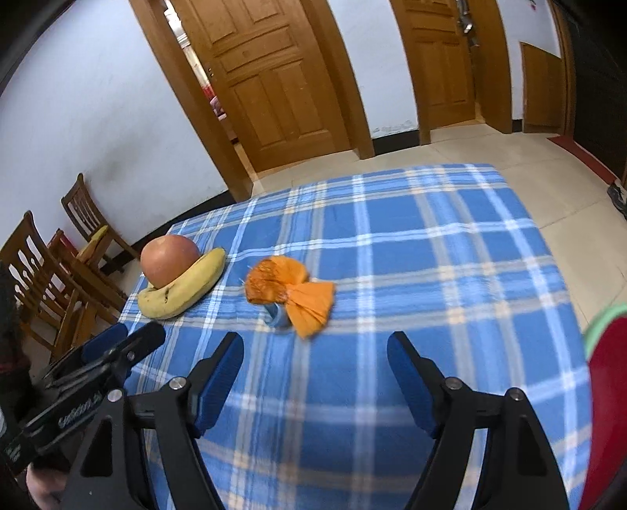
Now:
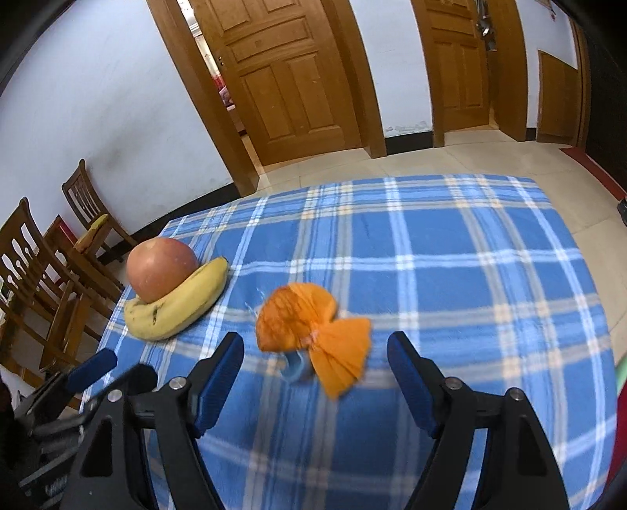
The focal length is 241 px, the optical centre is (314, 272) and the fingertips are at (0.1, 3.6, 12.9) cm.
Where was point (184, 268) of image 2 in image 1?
[190, 257]
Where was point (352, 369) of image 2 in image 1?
[318, 317]
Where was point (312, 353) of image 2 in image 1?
[287, 306]
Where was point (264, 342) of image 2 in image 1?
[250, 295]
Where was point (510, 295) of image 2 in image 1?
[455, 258]
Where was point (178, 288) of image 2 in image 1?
[185, 272]
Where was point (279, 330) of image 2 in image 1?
[262, 287]
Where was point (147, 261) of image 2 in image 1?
[159, 253]
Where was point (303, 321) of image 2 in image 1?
[280, 281]
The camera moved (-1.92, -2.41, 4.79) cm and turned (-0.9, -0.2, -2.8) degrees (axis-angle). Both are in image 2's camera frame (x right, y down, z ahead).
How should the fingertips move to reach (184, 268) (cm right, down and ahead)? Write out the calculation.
In image 1: (190, 257)
Lens distortion: too large to triangulate
Estimated depth ≈ 20.3 cm
Right of the camera ≈ -12.2 cm
Down from the camera ≈ -0.4 cm
From the fingertips = (right, down, depth) - fingertips = (-12.2, -0.4, 20.3) - (0.1, 3.6, 12.9) = (-12.3, -4.0, 7.4) cm
Between the fingers? no
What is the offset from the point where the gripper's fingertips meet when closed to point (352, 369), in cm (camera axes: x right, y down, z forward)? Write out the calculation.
In image 1: (318, 317)
Lens distortion: too large to triangulate
Estimated depth ≈ 12.4 cm
Right of the camera ≈ 2.1 cm
Down from the camera ≈ 5.3 cm
From the fingertips = (right, down, depth) - fingertips = (2.1, 5.3, 12.4) - (0.1, 3.6, 12.9) = (2.0, 1.7, -0.5) cm
Between the fingers? maybe
